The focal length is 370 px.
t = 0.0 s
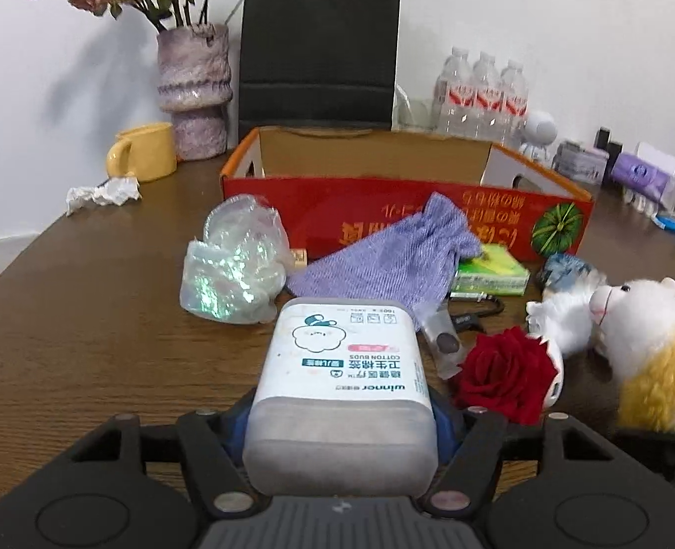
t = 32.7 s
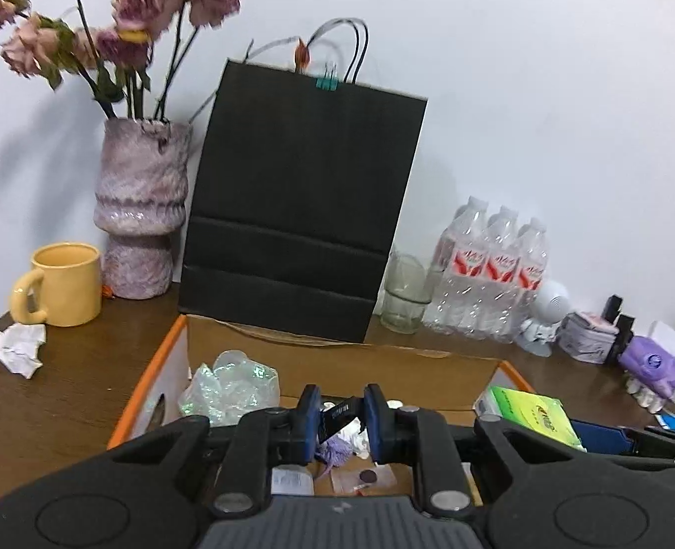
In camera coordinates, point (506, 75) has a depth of 50.4 cm.
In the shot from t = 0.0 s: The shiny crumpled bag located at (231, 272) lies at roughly 19.8 cm from the camera.
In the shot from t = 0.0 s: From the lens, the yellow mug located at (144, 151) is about 47.6 cm away.
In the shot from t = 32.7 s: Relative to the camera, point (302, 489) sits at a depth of 19.7 cm.
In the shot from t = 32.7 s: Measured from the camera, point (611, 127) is 53.9 cm away.
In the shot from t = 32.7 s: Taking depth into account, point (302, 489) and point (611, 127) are 77.8 cm apart.
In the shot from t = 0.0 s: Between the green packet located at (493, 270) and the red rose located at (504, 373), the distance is 12.7 cm.
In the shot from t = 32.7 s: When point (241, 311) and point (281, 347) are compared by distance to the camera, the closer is point (281, 347).
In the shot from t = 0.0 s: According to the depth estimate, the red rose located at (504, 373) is 15.1 cm from the camera.
